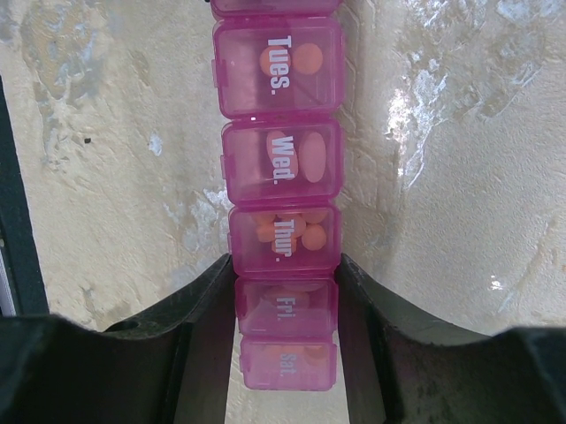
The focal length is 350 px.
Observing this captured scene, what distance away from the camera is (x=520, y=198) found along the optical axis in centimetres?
13.5

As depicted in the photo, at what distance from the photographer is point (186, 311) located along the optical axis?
0.08m

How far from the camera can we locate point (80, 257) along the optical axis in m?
0.17

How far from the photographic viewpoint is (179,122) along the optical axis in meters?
0.15

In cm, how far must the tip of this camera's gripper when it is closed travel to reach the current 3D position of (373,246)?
3.8

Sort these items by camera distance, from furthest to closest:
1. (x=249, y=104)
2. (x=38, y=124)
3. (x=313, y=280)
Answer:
(x=38, y=124) > (x=313, y=280) > (x=249, y=104)

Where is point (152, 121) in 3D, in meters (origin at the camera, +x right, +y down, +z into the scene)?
(-0.059, -0.041, 0.148)

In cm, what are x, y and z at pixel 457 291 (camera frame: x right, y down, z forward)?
(7.3, 3.2, 15.0)

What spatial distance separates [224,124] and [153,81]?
0.03 meters

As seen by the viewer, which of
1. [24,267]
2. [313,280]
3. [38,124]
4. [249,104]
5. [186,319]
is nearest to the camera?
[186,319]

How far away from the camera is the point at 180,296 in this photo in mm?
94

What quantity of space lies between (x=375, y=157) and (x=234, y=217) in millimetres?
61

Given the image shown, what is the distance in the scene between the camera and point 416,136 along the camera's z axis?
13.4cm

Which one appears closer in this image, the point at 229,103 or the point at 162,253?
the point at 229,103

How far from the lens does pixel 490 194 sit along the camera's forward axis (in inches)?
5.37

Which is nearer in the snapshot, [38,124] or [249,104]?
[249,104]

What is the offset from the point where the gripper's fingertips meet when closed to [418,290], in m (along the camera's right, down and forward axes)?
(0.058, 0.014, 0.003)

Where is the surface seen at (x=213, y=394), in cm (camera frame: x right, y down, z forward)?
(-2.0, 4.8, 9.3)

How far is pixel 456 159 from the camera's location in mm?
134

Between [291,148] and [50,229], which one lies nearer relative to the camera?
[291,148]

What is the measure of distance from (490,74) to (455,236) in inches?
2.46

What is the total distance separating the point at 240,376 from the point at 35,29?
0.606 ft

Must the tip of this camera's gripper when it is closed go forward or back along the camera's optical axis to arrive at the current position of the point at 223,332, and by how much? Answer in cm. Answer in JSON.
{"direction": "back", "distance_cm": 4.4}

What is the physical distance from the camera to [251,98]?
11.0 cm

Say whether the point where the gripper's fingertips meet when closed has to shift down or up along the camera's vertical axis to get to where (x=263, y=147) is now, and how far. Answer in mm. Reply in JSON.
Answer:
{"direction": "up", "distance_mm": 41}
